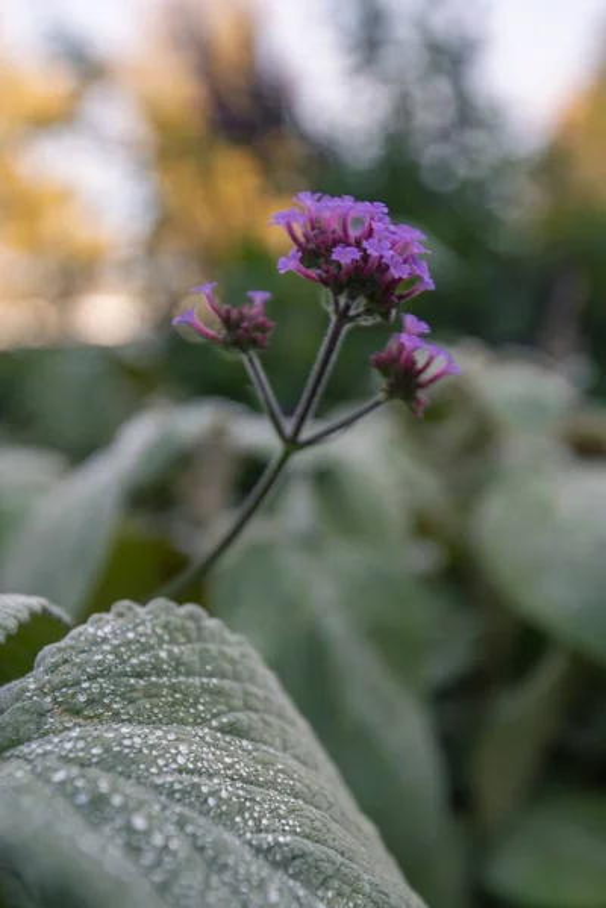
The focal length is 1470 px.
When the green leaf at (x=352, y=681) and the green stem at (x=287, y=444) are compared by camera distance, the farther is the green leaf.
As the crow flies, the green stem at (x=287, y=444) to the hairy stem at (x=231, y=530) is 0.02 m.
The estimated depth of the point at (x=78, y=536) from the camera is 0.33 m.
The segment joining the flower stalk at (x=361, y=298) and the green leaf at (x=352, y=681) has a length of 0.16 m.
